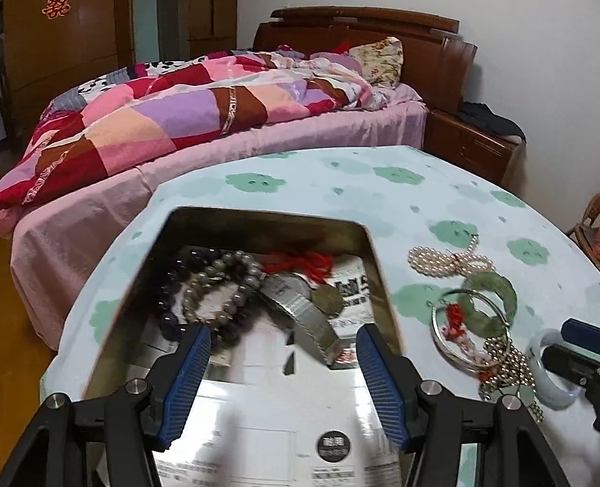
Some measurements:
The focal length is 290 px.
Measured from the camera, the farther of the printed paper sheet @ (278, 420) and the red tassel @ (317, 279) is the red tassel.
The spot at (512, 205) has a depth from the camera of 343 mm.
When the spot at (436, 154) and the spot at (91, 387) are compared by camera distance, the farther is the spot at (436, 154).
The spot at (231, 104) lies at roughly 846 mm from the camera.
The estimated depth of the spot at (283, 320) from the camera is 192 mm.
